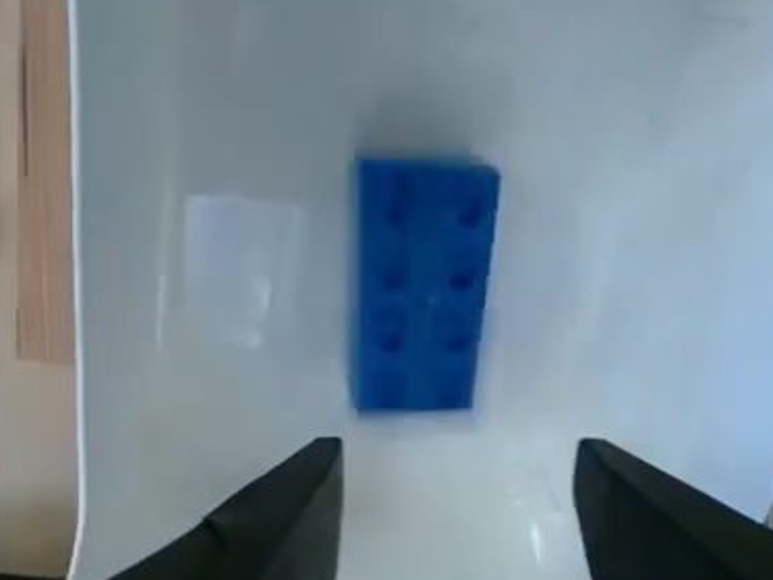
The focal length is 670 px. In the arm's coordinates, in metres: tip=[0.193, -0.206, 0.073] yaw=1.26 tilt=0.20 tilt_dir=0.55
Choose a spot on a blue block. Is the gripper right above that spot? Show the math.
Blue block: pixel (423, 284)
Spot straight below the gripper: (408, 305)
Offset right in the picture ≈ 0.004 m
Offset up in the picture ≈ 0.006 m
Picture right, in the arm's axes = (cos(yaw), sin(yaw)) = (cos(1.26), sin(1.26)) = (0.306, 0.952)
Picture up, in the arm's axes = (-sin(yaw), cos(yaw)) = (-0.952, 0.306)
Move = offset right · picture right + offset up · picture up = 0.004 · (0.306, 0.952) + 0.006 · (-0.952, 0.306) = (-0.004, 0.006) m
Goal = tip + move = (0.193, -0.206) + (-0.004, 0.006) = (0.189, -0.200) m
Length of the move = √((-0.004)² + 0.006²) = 0.007 m
Lined up (within 0.02 m)? 0.007 < 0.02, so yes
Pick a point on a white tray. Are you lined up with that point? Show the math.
White tray: pixel (736, 226)
Spot straight below the gripper: (408, 305)
Offset right in the picture ≈ 0.094 m
Offset up in the picture ≈ 0.014 m
Picture right, in the arm's axes = (cos(yaw), sin(yaw)) = (cos(1.26), sin(1.26)) = (0.306, 0.952)
Picture up, in the arm's axes = (-sin(yaw), cos(yaw)) = (-0.952, 0.306)
Move = offset right · picture right + offset up · picture up = 0.094 · (0.306, 0.952) + 0.014 · (-0.952, 0.306) = (0.015, 0.094) m
Goal = tip + move = (0.193, -0.206) + (0.015, 0.094) = (0.208, -0.112) m
Length of the move = √(0.015² + 0.094²) = 0.095 m
Lined up (within 0.02 m)? 0.095 ≥ 0.02, so no
